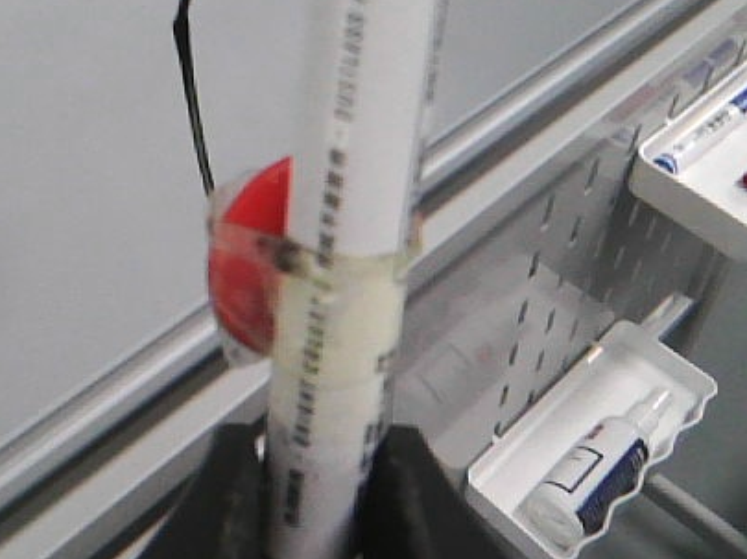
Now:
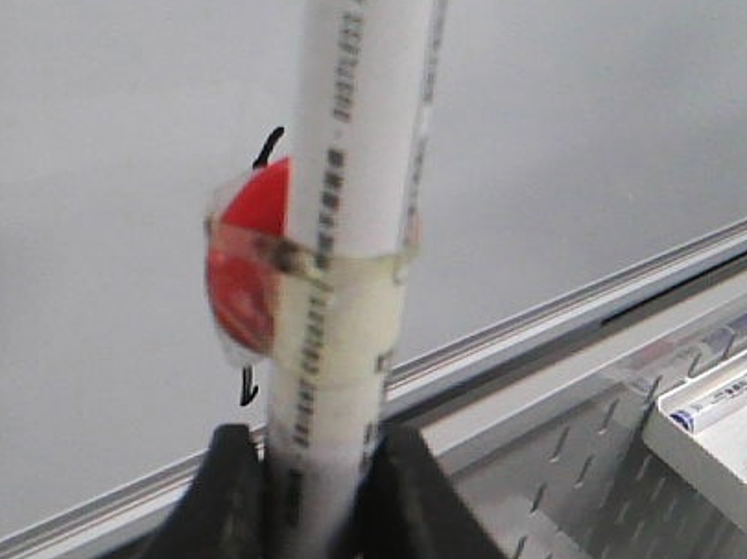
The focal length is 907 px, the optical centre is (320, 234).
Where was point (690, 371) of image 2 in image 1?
[670, 112]
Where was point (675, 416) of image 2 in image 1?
[659, 160]
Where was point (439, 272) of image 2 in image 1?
hidden
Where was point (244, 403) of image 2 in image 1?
hidden
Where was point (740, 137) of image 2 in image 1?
out of view
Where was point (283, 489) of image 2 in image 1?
moved
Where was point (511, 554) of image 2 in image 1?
[517, 318]
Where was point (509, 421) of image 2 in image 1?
[498, 203]
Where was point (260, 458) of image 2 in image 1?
on the gripper
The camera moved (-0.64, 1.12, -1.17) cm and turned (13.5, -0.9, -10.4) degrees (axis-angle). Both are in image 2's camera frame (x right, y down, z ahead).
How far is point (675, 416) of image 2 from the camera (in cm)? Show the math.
Match in image 1: (659, 160)
Lens distortion: small
Corrected for the turn = (659, 160) rotated by (-13.5, 0.9, 10.4) degrees = (669, 440)
Shift in y = 440 − 416 = 24 px
Pixels from centre = 440 − 234 = 206 px
Depth = (focal length × move down − pixels from centre × move ahead) / shift = (907 × 1.12 − 206 × (-1.17)) / 24 = (1015.84 − (-241.02)) / 24 = 1256.86 / 24 = 52.4 cm
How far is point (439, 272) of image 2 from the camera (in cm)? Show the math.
Match in image 1: hidden, so can't triangulate
Depth by eye ≈ 30.0 cm
